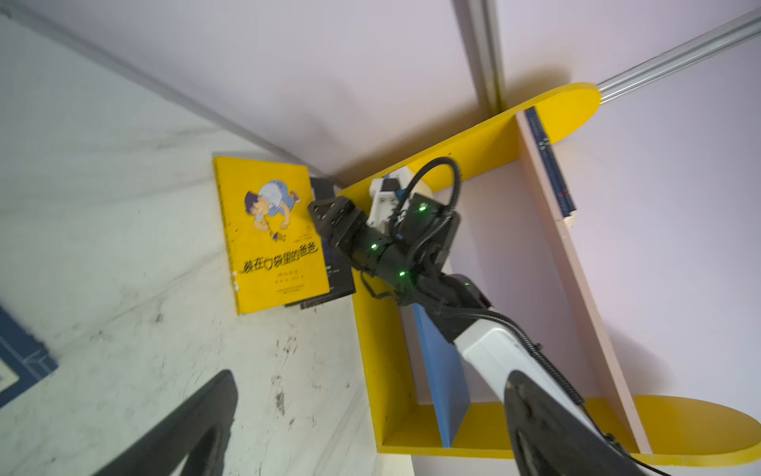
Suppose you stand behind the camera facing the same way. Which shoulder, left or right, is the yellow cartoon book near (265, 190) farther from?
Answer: Right.
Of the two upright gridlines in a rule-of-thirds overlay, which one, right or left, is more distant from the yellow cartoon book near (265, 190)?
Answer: Right.
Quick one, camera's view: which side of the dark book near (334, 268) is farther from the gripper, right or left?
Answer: Left.
